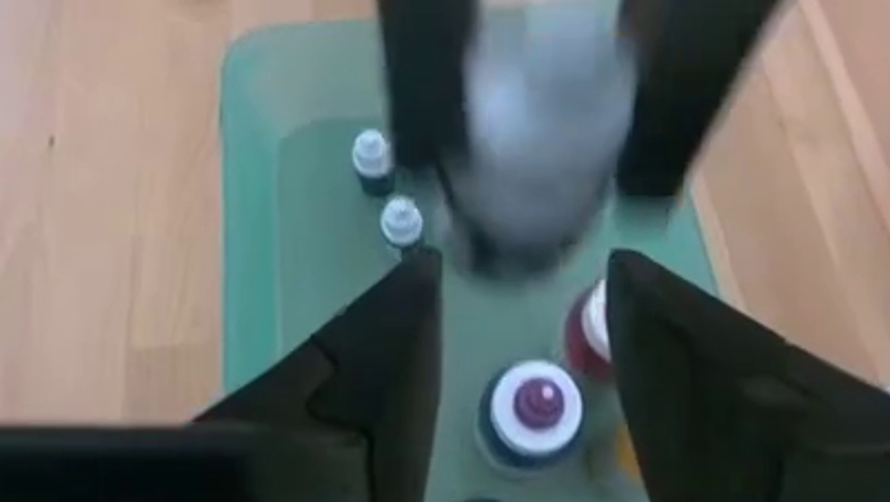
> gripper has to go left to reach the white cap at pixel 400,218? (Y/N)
Y
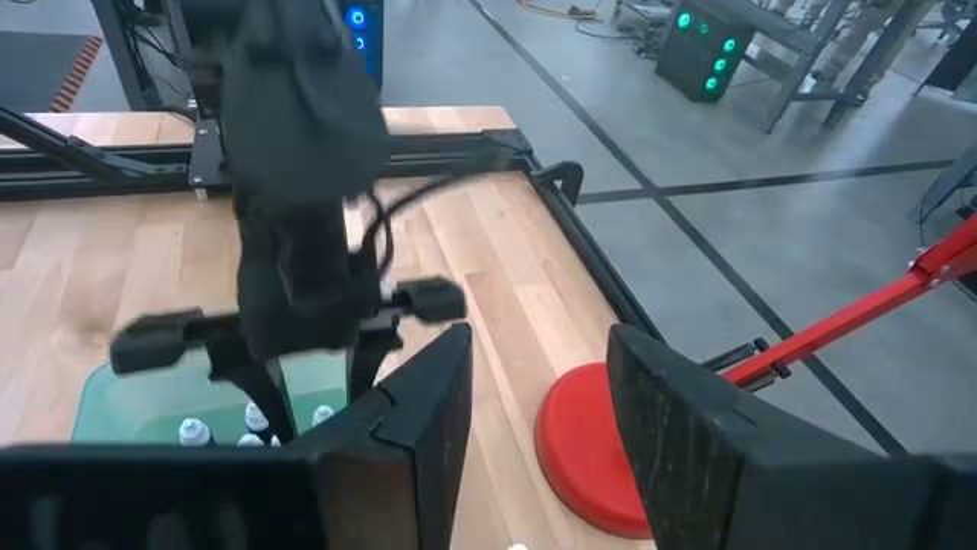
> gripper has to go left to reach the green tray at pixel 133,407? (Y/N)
Y
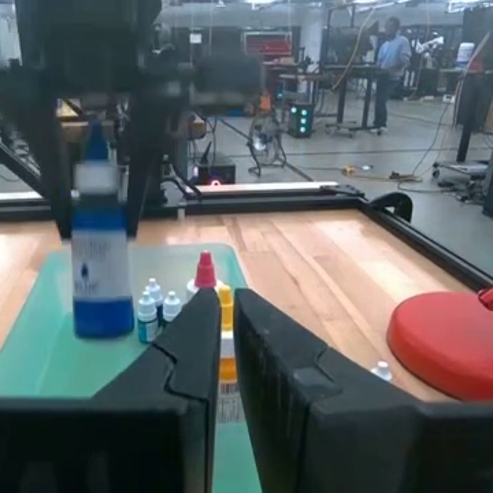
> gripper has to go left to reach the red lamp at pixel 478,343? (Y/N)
N
